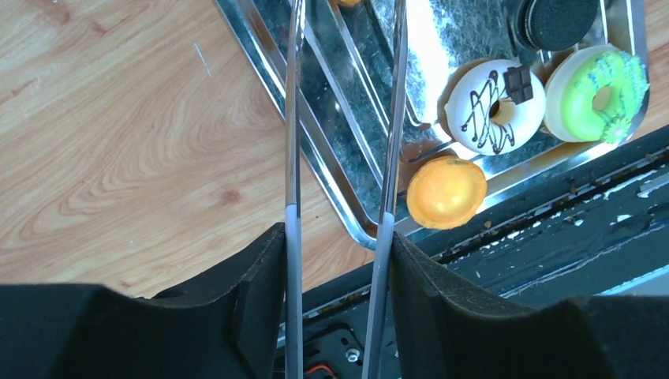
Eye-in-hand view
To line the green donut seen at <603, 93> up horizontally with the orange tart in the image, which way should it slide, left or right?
left
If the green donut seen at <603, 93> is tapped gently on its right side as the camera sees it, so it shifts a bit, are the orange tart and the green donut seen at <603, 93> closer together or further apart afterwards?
closer together
